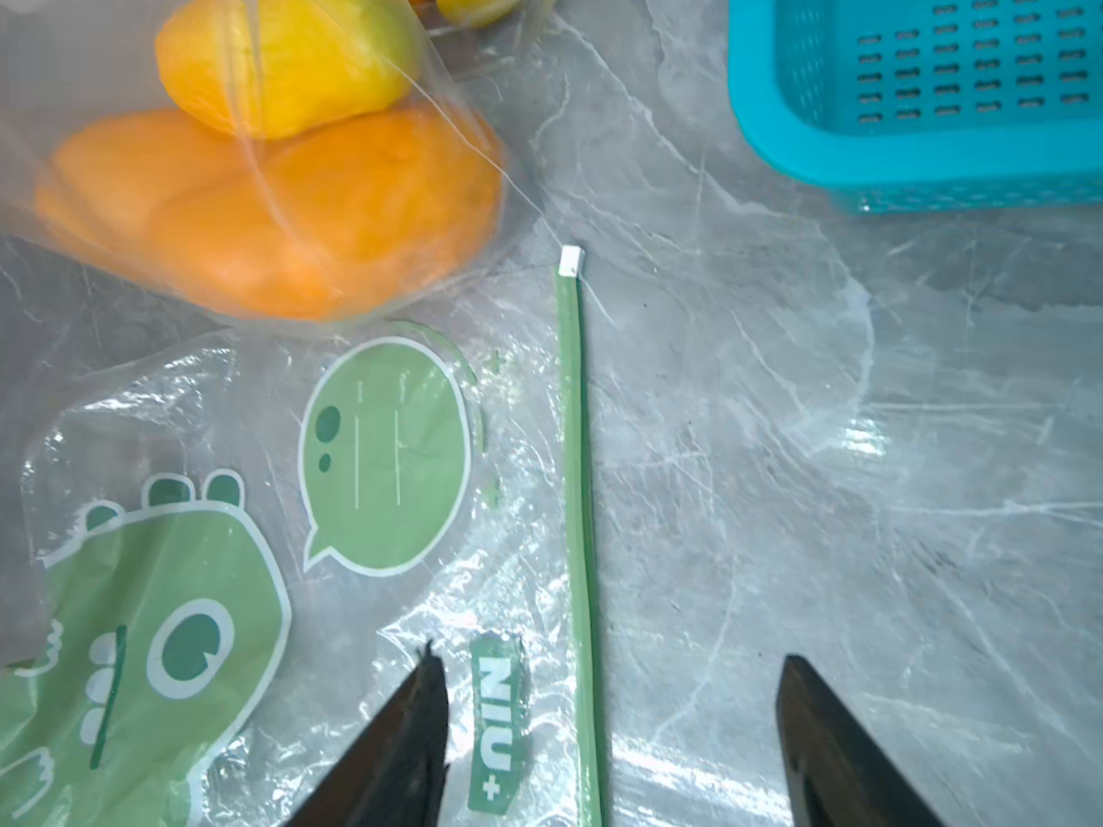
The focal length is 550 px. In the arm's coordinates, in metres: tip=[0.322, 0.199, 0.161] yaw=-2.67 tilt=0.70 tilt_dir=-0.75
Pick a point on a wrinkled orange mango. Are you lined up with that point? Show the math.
Wrinkled orange mango: at (330, 222)
Where the gripper would land, going straight down: (712, 566)
Error right in the image ≈ -0.142 m
Error up in the image ≈ 0.131 m
Image right, in the arm's axes = (cos(yaw), sin(yaw)) = (cos(-2.67), sin(-2.67)) = (-0.891, -0.454)
Image up, in the arm's axes = (-sin(yaw), cos(yaw)) = (0.454, -0.891)
Move = error right × image right + error up × image up = -0.142 × (-0.891, -0.454) + 0.131 × (0.454, -0.891) = (0.186, -0.052) m
New position = tip + move = (0.322, 0.199) + (0.186, -0.052) = (0.508, 0.147) m
Distance to move = √(0.186² + (-0.052)²) = 0.193 m
Lined up (within 0.02 m)? 0.193 ≥ 0.02, so no
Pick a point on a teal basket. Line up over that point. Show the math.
Teal basket: at (994, 57)
Where the gripper would land, going straight down: (712, 566)
Error right in the image ≈ 0.125 m
Error up in the image ≈ 0.199 m
Image right, in the arm's axes = (cos(yaw), sin(yaw)) = (cos(-2.67), sin(-2.67)) = (-0.891, -0.454)
Image up, in the arm's axes = (-sin(yaw), cos(yaw)) = (0.454, -0.891)
Move = error right × image right + error up × image up = 0.125 × (-0.891, -0.454) + 0.199 × (0.454, -0.891) = (-0.021, -0.234) m
New position = tip + move = (0.322, 0.199) + (-0.021, -0.234) = (0.301, -0.035) m
Distance to move = √((-0.021)² + (-0.234)²) = 0.235 m
Lined up before moving (within 0.02 m)? 0.235 ≥ 0.02, so no
